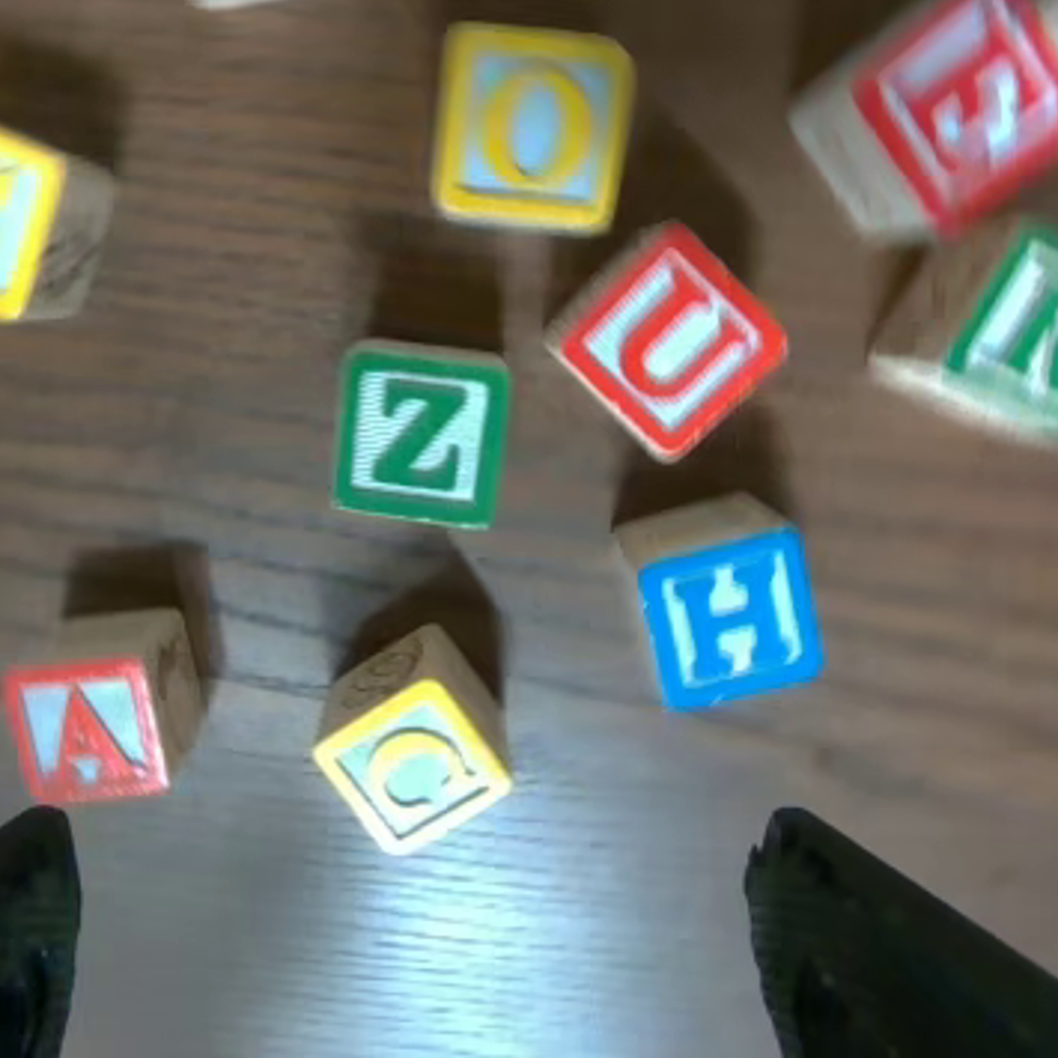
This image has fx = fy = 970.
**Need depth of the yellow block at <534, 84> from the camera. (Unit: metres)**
0.159 m.

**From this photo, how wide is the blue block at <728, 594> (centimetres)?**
2.9 cm.

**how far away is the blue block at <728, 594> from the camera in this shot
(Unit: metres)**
0.179 m.

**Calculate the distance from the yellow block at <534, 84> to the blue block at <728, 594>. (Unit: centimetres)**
9.6 cm.

